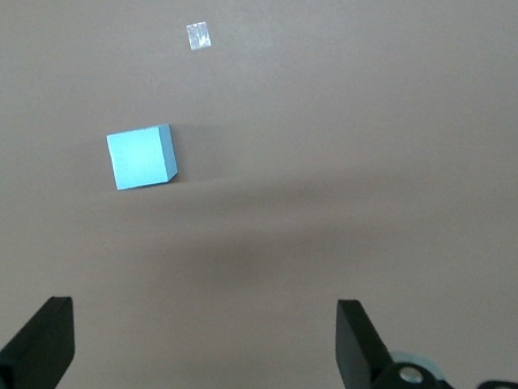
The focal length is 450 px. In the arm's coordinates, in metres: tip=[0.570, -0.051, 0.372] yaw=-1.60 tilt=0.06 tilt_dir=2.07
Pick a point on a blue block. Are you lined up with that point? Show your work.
Blue block: pixel (143, 154)
Spot straight below the gripper: (244, 153)
Gap right in the image ≈ -0.107 m
Gap up in the image ≈ 0.009 m
Image right, in the arm's axes = (cos(yaw), sin(yaw)) = (cos(-1.60), sin(-1.60)) = (-0.029, -1.000)
Image up, in the arm's axes = (-sin(yaw), cos(yaw)) = (1.000, -0.029)
Move = gap right × image right + gap up × image up = -0.107 × (-0.029, -1.000) + 0.009 × (1.000, -0.029) = (0.012, 0.107) m
Goal = tip + move = (0.570, -0.051) + (0.012, 0.107) = (0.582, 0.056) m
Distance to move = √(0.012² + 0.107²) = 0.108 m
Lined up (within 0.02 m)? 0.108 ≥ 0.02, so no
